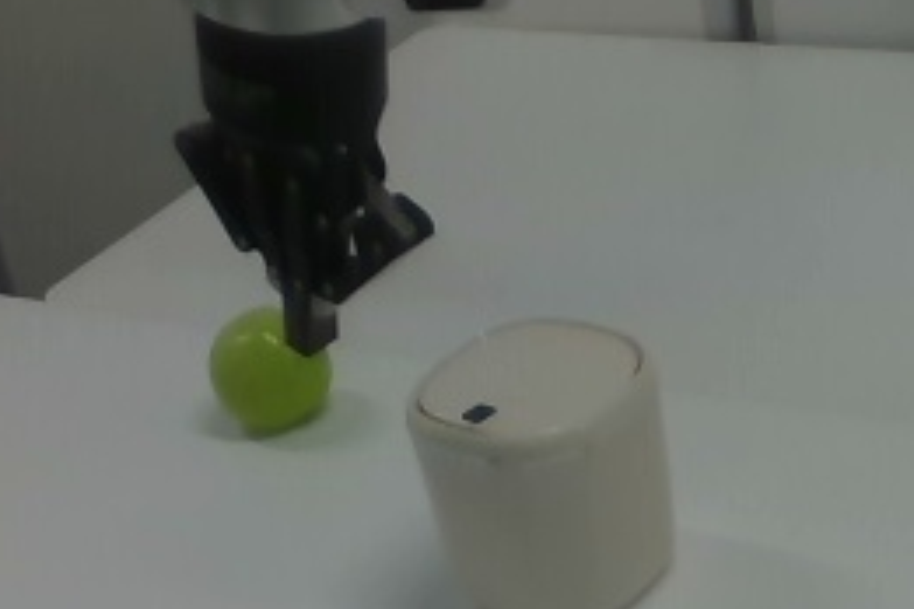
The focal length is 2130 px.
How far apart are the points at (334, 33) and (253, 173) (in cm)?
8.3
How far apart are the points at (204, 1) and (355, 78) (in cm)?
6.6
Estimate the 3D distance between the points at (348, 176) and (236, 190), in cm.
8.4
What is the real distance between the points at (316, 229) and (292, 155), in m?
0.034
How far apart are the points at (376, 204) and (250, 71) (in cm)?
7.8
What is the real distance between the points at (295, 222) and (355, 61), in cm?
8.5
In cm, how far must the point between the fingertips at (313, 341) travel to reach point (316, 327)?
2.1
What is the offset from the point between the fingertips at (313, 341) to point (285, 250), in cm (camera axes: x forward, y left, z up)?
-4.2, 0.4, 3.6
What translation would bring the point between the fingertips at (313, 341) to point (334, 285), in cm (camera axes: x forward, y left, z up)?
-5.5, -1.9, 2.0
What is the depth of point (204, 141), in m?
0.915
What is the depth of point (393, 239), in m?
0.870
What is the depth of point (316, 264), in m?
0.911
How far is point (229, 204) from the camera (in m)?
0.921
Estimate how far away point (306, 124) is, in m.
0.840
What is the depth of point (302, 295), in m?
0.924
